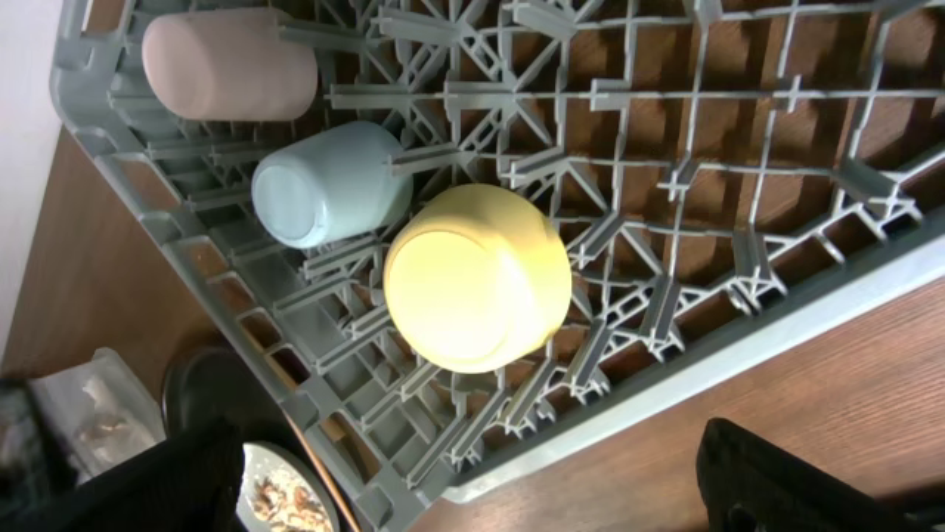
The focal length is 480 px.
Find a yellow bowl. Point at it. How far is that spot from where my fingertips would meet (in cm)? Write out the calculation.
Where the fingertips would meet: at (467, 440), depth ≈ 9.5 cm
Yellow bowl: at (477, 268), depth ≈ 26.0 cm
Ahead = object depth - fingertip depth = 26.0 - 9.5 = 16.5 cm
Right of the fingertips ≈ 0.5 cm
Down from the fingertips ≈ -3.3 cm
Total distance = √(ahead² + right² + down²) = √(16.5² + 0.5² + (-3.3)²) = 16.8 cm
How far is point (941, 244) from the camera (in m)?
0.224
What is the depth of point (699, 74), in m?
0.261
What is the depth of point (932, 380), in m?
0.263
